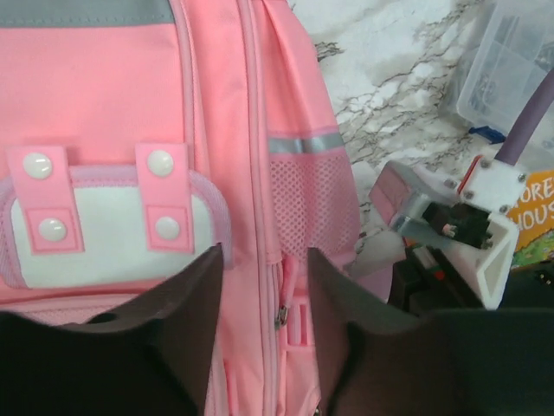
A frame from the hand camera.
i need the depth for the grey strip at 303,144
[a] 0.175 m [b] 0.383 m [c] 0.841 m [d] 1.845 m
[a] 0.175 m
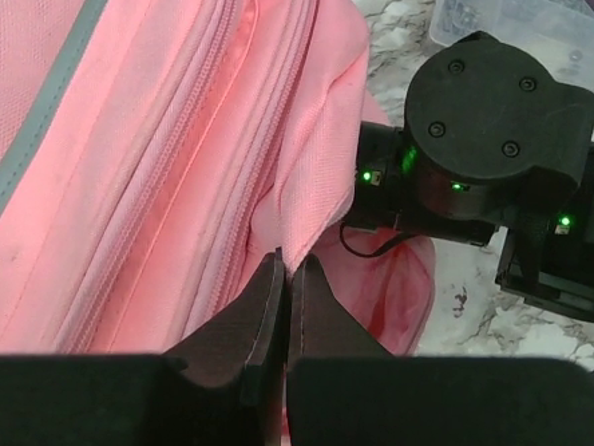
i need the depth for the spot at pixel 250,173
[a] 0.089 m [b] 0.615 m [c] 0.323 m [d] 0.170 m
[d] 0.170 m
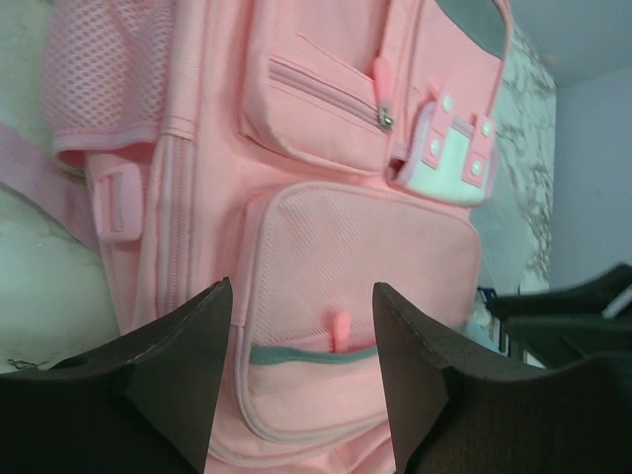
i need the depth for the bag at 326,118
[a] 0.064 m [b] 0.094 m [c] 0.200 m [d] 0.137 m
[c] 0.200 m
